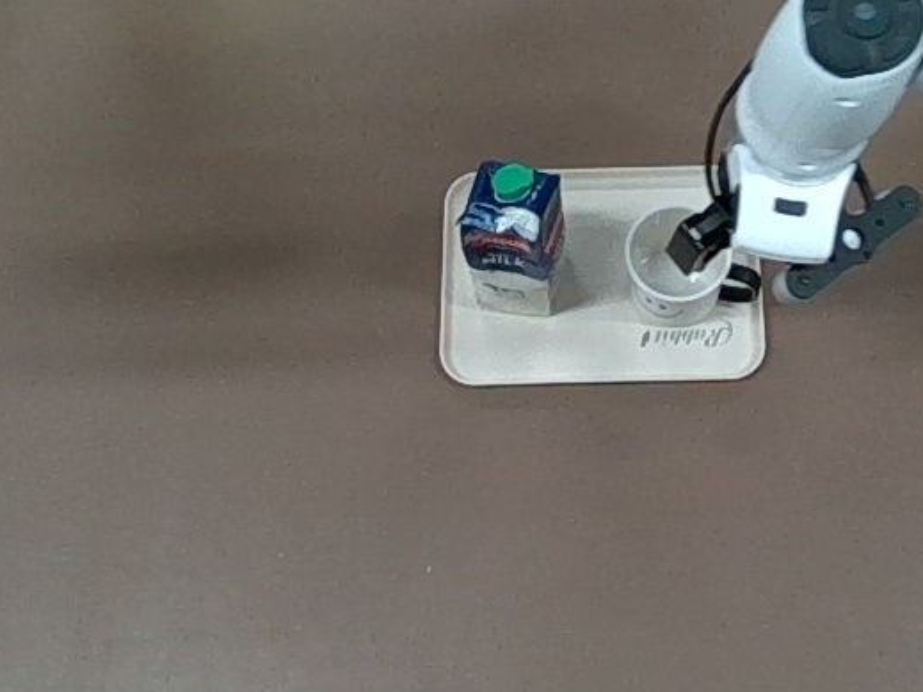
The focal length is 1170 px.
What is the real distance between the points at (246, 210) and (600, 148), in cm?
36.1
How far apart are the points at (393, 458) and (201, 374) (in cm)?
20.5
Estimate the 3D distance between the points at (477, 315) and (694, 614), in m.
0.34
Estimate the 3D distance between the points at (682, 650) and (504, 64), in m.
0.61
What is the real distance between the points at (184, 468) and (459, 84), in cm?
46.8
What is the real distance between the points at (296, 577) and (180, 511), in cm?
12.6
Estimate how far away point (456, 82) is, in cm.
121.7
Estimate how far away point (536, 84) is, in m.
1.21
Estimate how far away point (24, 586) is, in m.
1.05
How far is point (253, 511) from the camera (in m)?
1.07
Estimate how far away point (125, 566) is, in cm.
105.0
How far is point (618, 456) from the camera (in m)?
1.07
